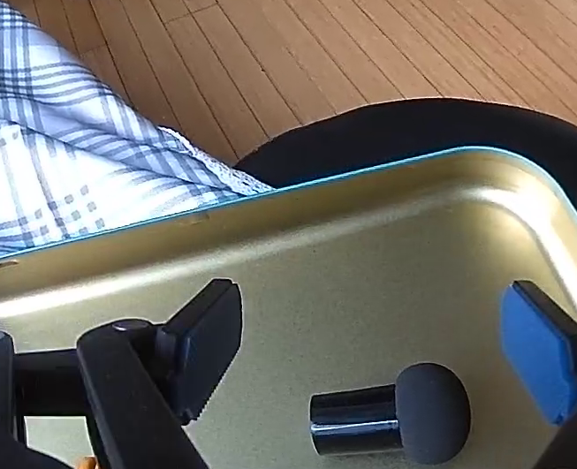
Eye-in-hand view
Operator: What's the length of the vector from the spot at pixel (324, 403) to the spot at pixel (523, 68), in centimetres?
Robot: It's about 77.2cm.
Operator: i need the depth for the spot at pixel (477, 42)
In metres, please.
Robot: That's 0.906m.
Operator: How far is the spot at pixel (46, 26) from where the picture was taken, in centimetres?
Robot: 99.9cm or so.
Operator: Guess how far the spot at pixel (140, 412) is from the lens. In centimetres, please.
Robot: 7.4cm, roughly.
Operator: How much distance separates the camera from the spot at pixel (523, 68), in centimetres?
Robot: It's 87.2cm away.
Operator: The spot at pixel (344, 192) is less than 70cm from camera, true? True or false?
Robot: true
